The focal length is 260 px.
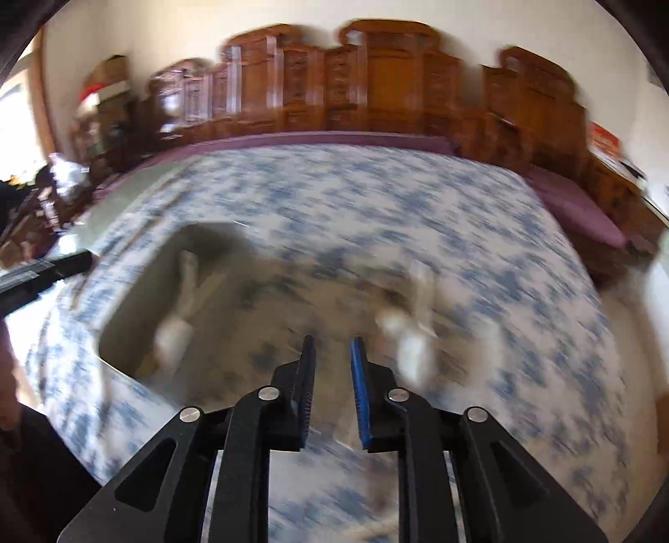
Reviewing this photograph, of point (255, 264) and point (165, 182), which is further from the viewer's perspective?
point (165, 182)

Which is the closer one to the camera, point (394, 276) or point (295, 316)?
point (295, 316)

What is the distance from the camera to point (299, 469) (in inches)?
6.23

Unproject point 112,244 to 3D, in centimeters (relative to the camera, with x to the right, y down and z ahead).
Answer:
(-46.2, -8.0, 38.9)

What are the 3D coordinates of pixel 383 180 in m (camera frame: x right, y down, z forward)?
(0.096, -0.195, 0.462)

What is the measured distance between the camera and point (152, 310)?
26.4 centimetres

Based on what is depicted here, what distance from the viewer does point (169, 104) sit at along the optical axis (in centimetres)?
117.4

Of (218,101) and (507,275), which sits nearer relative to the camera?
(507,275)

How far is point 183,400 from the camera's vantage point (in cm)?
18.3

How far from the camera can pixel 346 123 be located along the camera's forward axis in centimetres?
110.1

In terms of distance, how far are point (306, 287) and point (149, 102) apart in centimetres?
206.0

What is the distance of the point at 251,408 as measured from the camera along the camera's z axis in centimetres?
6.7

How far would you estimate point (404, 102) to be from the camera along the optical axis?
97.3 cm

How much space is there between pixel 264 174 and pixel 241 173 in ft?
0.228

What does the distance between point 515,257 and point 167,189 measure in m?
0.749

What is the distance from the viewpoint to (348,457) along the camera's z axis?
16.4 cm

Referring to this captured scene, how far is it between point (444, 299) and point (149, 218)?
0.557 meters

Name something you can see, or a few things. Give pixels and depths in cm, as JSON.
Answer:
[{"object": "tray", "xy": [126, 301], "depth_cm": 22.1}]
